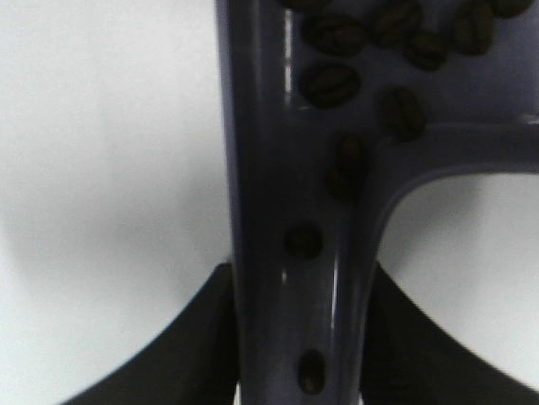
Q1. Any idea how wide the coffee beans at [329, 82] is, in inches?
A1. Around 0.4 inches

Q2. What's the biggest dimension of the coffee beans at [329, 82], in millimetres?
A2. Around 15 millimetres

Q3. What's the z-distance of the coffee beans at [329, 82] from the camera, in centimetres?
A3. Around 11.2 centimetres

